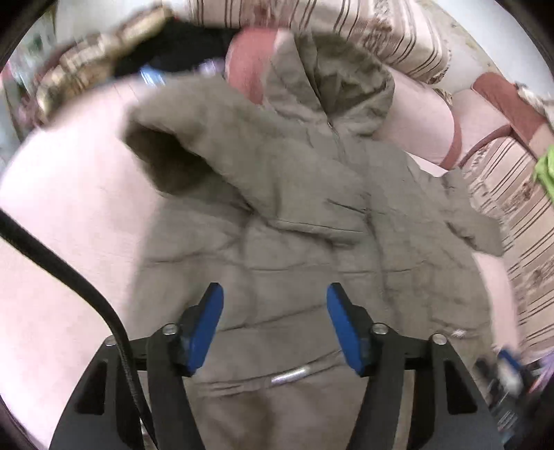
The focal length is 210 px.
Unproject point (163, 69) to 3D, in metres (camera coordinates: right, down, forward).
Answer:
(-0.291, -0.421, 0.373)

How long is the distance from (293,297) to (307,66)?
0.413 m

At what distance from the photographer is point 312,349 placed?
0.155 meters

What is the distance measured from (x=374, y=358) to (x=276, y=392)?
0.113 meters

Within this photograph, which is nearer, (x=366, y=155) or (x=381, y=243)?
(x=381, y=243)

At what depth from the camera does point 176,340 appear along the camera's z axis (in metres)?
0.067

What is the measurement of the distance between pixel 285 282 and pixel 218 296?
0.090 meters

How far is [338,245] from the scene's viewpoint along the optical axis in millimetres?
232

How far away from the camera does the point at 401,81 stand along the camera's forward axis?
1.380ft

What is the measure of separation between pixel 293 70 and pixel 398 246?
1.183 feet

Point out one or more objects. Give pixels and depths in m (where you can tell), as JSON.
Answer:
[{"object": "sleeve", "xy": [215, 162]}, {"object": "coat", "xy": [311, 242], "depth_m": 0.220}]

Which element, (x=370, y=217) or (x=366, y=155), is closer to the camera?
(x=370, y=217)

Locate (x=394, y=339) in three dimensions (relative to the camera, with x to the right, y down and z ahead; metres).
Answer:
(0.045, 0.041, 0.065)

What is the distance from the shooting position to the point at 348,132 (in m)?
0.389

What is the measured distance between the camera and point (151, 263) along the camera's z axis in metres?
0.154

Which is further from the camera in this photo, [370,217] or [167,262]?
[370,217]

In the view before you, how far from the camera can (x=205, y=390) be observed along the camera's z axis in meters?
0.121

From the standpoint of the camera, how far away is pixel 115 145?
0.878ft
